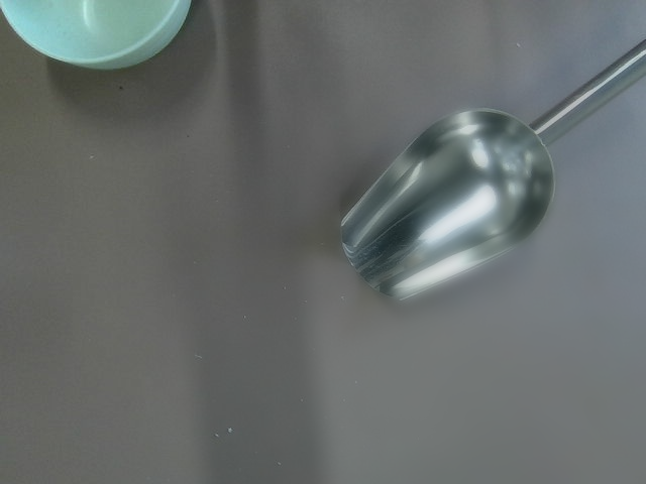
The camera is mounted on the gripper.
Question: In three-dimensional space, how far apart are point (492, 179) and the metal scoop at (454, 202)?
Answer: Around 2.8 cm

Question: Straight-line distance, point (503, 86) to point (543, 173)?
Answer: Around 8.4 cm

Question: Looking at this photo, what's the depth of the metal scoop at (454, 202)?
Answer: Around 32.1 cm

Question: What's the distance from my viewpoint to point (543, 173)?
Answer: Around 29.7 cm

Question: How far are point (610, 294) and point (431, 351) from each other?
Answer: Around 13.4 cm

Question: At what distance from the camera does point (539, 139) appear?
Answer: Around 29.1 cm

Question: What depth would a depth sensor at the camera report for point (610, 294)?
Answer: Around 33.4 cm

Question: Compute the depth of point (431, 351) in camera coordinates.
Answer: Around 34.3 cm

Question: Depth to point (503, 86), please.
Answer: Around 34.1 cm

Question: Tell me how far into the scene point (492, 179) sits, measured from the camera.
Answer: Around 31.5 cm

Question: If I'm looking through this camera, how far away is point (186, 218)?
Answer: Around 35.7 cm

